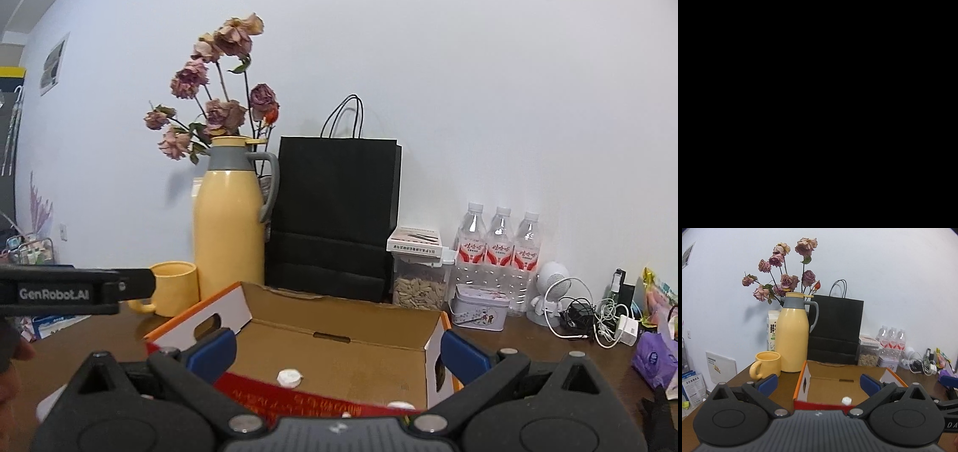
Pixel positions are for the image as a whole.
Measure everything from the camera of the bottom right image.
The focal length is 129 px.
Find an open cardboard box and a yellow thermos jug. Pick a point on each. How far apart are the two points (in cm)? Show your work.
Open cardboard box: at (834, 386), depth ≈ 43.3 cm
Yellow thermos jug: at (792, 335), depth ≈ 46.9 cm
Offset across the image ≈ 23.7 cm
Depth offset = 46.9 - 43.3 = 3.6 cm
Distance = √(offset across the image² + depth offset²) = √(23.7² + 3.6²) = 24.0 cm
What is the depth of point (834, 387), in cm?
43.1
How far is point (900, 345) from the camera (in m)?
0.637
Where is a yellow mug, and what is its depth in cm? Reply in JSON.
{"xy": [767, 365], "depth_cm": 40.9}
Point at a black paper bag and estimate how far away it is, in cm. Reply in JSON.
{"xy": [835, 331], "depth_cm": 60.0}
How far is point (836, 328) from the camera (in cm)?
59.7
